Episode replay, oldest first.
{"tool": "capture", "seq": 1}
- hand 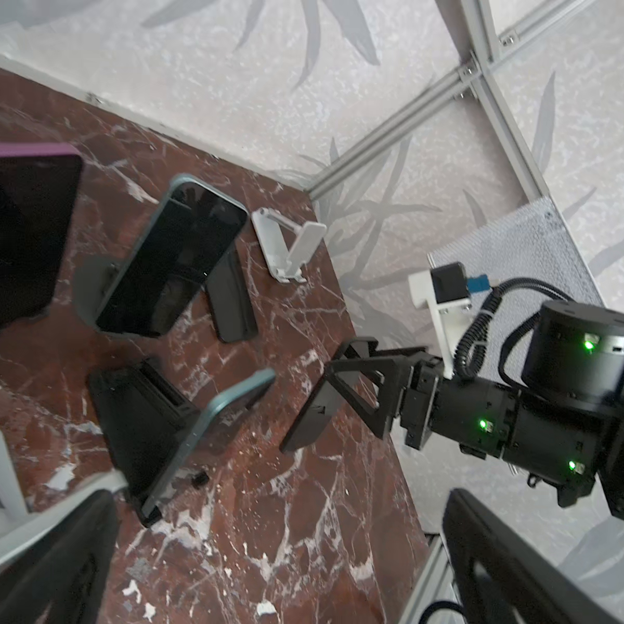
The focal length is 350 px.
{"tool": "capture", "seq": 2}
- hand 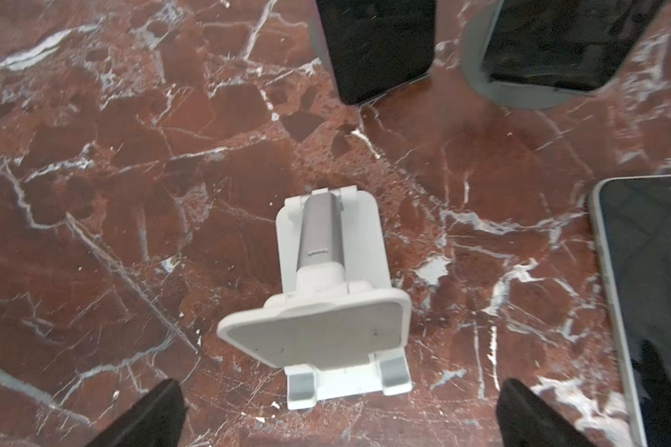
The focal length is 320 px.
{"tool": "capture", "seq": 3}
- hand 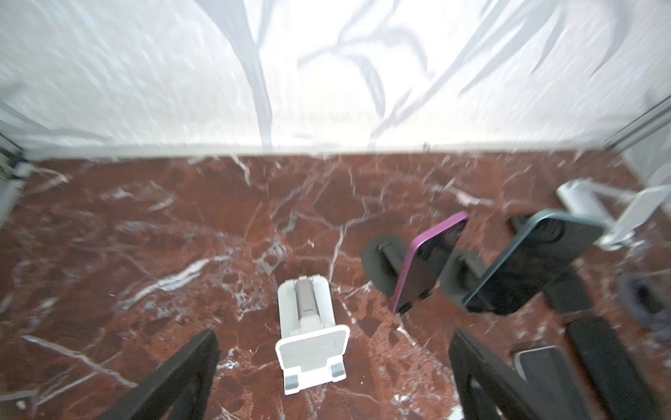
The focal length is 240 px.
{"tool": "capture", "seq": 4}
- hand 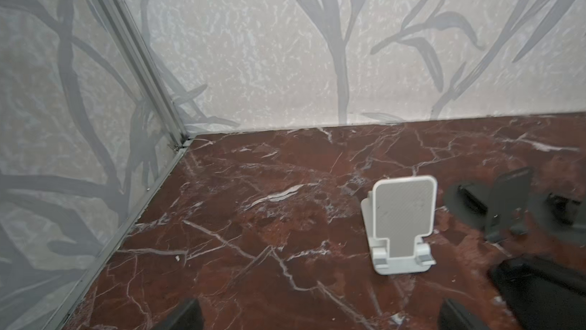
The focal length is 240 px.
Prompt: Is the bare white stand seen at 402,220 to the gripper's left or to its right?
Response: To center on the bare white stand seen at 402,220, the arm must translate right.

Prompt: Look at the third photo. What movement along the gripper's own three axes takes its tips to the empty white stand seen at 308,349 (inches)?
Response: The hand-frame displacement from the fingertips to the empty white stand seen at 308,349 is 0.9 in to the left, 4.6 in down and 3.1 in forward.

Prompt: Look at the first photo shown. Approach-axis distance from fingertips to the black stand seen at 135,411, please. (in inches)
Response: Ignoring sideways offset, the black stand seen at 135,411 is ahead of the fingertips along the approach axis by 7.5 in.

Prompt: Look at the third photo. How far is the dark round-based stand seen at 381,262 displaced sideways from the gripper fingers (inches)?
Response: The left/right displacement of the dark round-based stand seen at 381,262 relative to the tool tip is 2.8 in to the right.

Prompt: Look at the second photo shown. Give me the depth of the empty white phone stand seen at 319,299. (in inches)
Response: The depth of the empty white phone stand seen at 319,299 is 3.9 in.

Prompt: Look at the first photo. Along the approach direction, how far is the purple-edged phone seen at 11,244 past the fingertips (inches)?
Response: The axial distance from the jaws to the purple-edged phone seen at 11,244 is 6.1 in.

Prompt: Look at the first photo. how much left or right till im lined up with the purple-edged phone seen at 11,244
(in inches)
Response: The left/right displacement of the purple-edged phone seen at 11,244 relative to the tool tip is 6.6 in to the left.

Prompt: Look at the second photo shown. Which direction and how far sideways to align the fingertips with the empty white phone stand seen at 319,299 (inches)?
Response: The lateral move that lines the hand up with the empty white phone stand seen at 319,299 is 0.2 in to the left.

